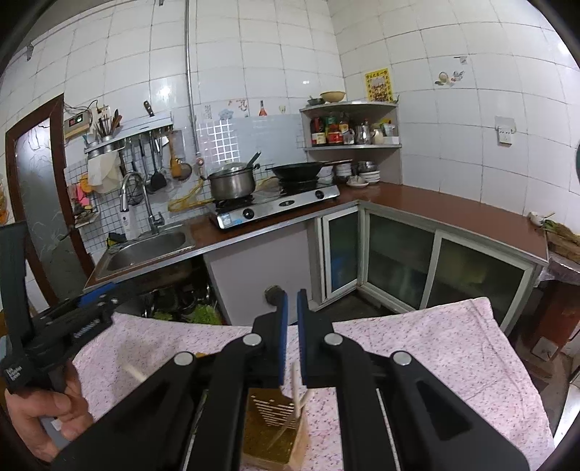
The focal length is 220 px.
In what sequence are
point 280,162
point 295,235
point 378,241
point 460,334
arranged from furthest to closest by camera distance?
1. point 280,162
2. point 378,241
3. point 295,235
4. point 460,334

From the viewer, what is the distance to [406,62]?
1.083 metres

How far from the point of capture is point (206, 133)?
126.6 centimetres

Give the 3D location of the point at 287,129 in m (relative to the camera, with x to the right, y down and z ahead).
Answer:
(-0.023, -0.828, 1.554)

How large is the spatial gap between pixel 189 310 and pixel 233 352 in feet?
4.867

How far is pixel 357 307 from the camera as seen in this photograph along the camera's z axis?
1460 millimetres

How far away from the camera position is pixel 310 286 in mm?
1401

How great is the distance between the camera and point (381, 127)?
1437mm

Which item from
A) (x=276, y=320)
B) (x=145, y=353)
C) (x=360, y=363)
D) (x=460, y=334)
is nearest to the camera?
(x=360, y=363)

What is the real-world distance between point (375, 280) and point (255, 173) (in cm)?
111.6

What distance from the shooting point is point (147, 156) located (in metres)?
1.061

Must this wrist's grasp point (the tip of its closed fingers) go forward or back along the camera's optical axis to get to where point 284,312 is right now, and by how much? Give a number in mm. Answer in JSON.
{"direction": "back", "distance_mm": 27}

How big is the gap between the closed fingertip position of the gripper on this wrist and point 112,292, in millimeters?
178

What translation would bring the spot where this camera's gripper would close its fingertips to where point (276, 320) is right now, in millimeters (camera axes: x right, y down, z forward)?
(-8, 0, -35)

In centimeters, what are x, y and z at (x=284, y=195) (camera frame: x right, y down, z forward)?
(-3.2, -22.9, 118.5)

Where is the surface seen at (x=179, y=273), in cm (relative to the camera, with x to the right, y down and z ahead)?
(-52.7, 17.0, 96.3)

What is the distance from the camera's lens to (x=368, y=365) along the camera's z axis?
63mm

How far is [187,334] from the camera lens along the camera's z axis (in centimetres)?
45.1

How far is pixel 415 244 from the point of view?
1057 millimetres

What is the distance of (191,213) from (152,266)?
64.0 centimetres

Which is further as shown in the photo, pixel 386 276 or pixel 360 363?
pixel 386 276

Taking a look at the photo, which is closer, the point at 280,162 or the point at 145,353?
the point at 145,353

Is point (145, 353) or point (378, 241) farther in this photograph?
point (378, 241)

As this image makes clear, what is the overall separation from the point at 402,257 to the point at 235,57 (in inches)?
68.70

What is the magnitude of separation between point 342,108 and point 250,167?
0.922 meters

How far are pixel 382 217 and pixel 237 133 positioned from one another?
1.087 metres

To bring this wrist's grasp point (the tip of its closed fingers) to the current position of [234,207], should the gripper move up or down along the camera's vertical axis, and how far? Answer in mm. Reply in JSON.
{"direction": "up", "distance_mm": 190}
